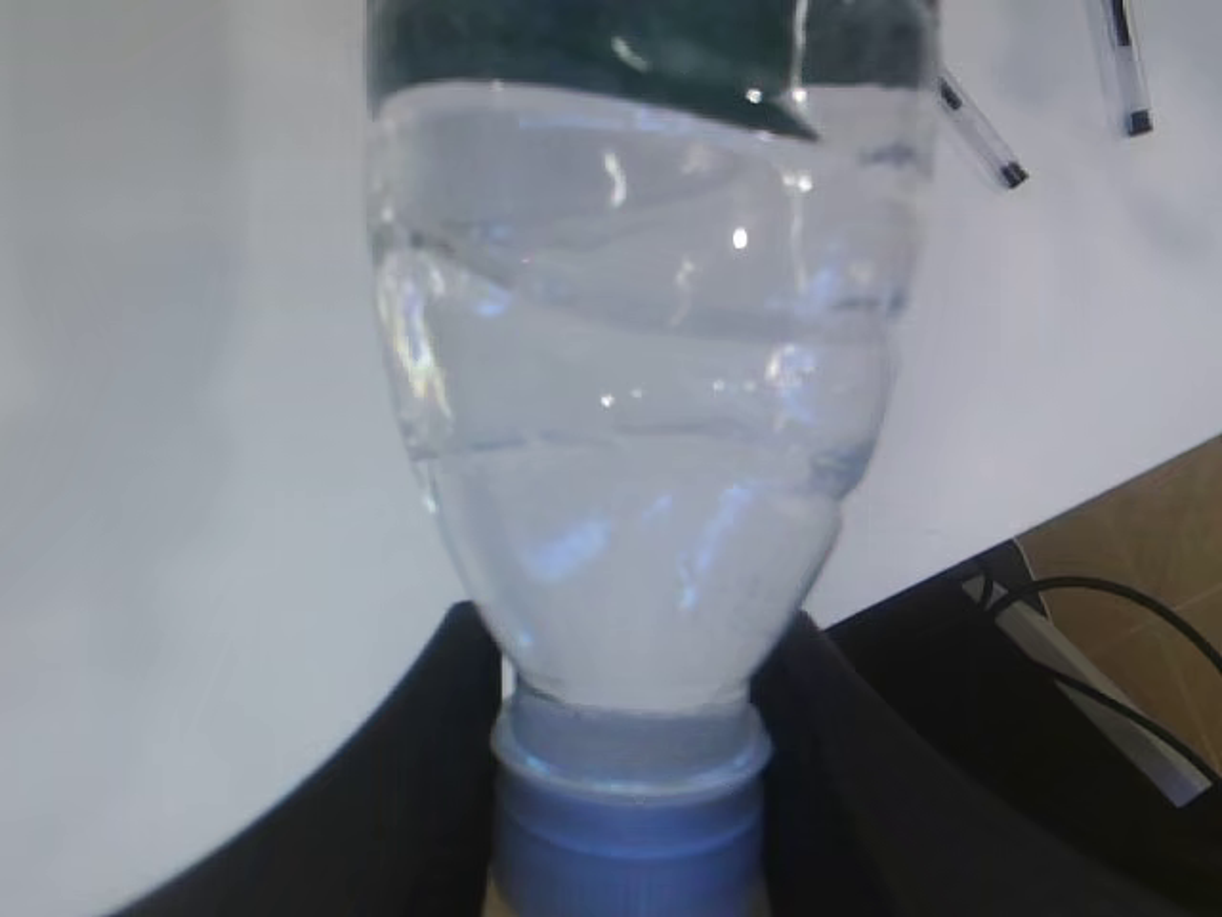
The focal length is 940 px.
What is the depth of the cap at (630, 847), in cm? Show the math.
Real span ~ 2.7 cm
Endpoints: (497, 841), (759, 853)
Span in pixels = sqrt((759 - 497)**2 + (853 - 841)**2) = 262 px
Depth = focal length * real span / span in pixels = 940 * 2.7 / 262 = 9.7 cm
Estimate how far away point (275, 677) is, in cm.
35.3
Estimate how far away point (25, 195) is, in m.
0.348
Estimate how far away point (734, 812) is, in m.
0.096
